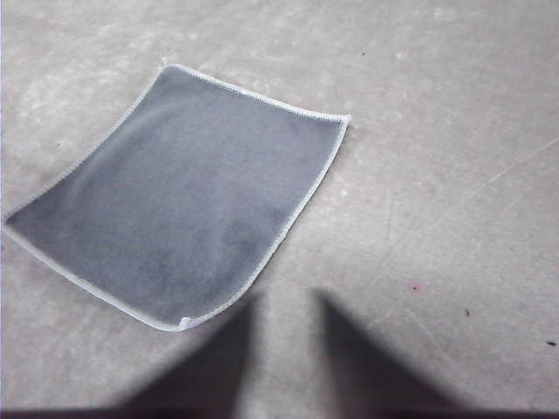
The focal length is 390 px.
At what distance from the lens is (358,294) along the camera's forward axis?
0.290m

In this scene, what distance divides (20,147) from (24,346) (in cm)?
22.0

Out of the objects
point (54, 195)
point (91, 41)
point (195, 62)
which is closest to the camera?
point (54, 195)

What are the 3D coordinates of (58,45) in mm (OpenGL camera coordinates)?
(-296, 211, -515)

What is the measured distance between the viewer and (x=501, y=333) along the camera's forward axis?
26.5 cm

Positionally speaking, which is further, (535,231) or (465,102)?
(465,102)

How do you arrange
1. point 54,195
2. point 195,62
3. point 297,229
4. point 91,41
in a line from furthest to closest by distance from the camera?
1. point 91,41
2. point 195,62
3. point 54,195
4. point 297,229

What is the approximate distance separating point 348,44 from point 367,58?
0.036m

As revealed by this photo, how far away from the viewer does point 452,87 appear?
0.399 meters

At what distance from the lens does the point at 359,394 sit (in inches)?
4.47

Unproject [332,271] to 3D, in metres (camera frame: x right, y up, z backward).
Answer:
(0.035, -0.048, -0.303)

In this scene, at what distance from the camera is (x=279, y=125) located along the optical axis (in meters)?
0.394

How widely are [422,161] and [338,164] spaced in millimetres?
74

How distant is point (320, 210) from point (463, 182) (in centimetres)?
12.3

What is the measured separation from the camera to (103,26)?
53.0 centimetres

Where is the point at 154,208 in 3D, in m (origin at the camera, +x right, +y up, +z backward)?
(-0.118, 0.000, -0.350)

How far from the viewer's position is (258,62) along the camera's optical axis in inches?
17.86

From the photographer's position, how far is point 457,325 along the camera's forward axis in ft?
0.891

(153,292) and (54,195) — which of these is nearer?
(153,292)

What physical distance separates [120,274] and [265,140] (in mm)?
177

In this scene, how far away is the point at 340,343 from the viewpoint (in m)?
0.136

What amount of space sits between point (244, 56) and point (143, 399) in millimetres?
443
